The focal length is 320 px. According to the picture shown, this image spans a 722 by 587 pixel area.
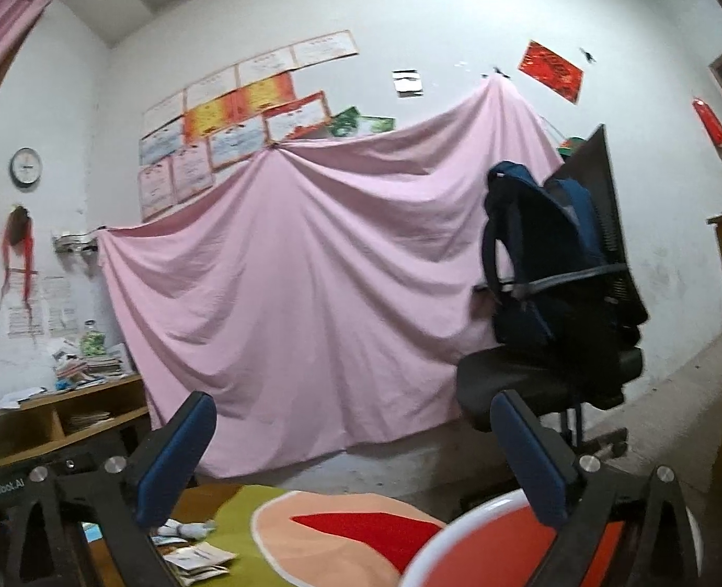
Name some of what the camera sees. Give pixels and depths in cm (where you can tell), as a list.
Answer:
- paper wrappers [198, 559]: 20.4 cm
- basin [481, 572]

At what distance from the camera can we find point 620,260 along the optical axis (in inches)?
18.96

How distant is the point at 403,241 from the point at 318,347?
1.548ft

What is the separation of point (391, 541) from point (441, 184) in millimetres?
1079

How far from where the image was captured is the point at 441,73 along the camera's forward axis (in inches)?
44.93

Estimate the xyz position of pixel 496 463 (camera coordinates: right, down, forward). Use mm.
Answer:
(535, 654, 1039)

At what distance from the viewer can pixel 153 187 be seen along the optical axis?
1205mm

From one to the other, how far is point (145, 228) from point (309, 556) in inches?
54.09

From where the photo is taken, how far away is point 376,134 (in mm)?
1104

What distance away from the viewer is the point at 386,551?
23.3 centimetres

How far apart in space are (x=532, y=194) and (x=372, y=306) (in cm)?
66.4

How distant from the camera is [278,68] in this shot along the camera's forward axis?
1198mm

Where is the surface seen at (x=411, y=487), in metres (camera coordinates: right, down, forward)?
(0.200, 0.744, 1.067)

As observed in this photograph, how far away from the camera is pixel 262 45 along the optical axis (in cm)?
121.8

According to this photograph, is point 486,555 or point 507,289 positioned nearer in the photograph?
point 486,555

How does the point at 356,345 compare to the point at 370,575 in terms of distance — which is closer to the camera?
the point at 370,575

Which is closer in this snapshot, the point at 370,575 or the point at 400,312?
the point at 370,575

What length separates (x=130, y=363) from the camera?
105.4 centimetres
